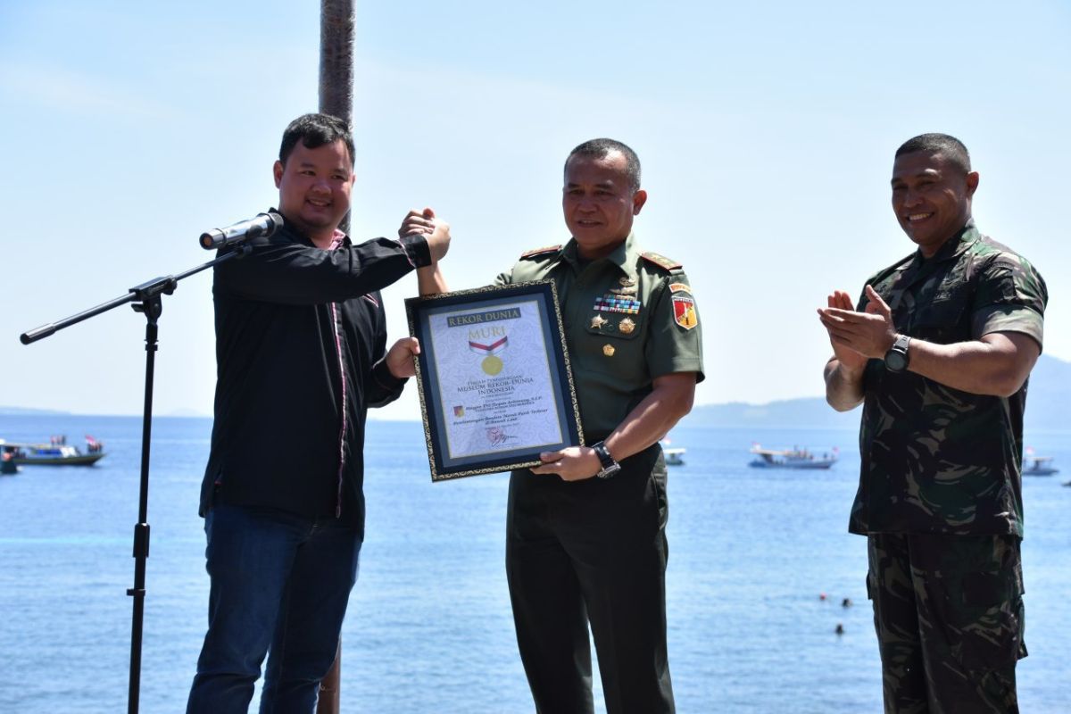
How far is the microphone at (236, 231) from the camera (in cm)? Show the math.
Edge pixels: (200, 245), (282, 219)
Physical size parallel to the image plane ≈ 26.8 cm
Size in the image = √((282 − 200)² + (245 − 219)²) = 86 px
Focal length ≈ 1150 px
Depth = focal length × physical size / size in the image = 1150 × 26.8 / 86 = 358.4 cm
